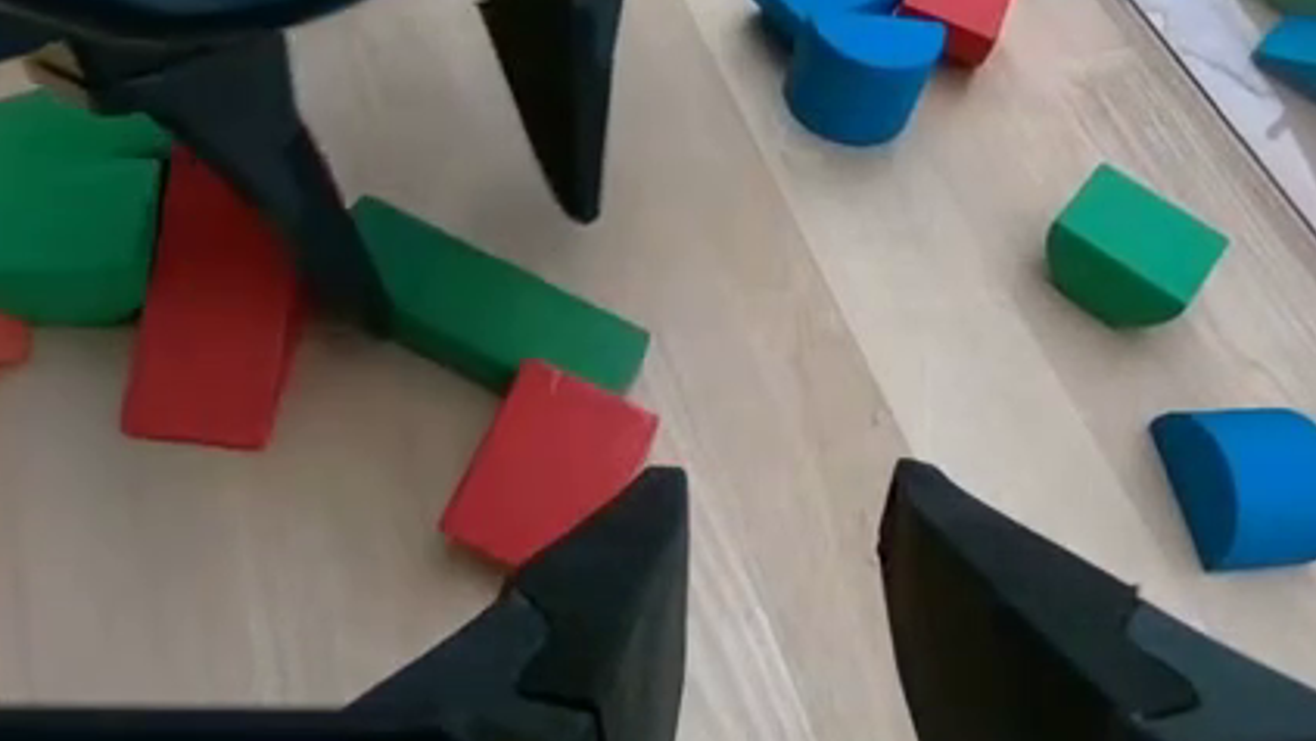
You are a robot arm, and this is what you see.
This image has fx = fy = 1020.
**If the chunky green block seen at 45,219 tows the green cube seen at 1137,247 behind it, which way is the pair heading in the image, left or right?**
Left

**Sliding the green cube seen at 1137,247 toward the chunky green block seen at 45,219? Push it right or left, as the camera sees it?**
Left

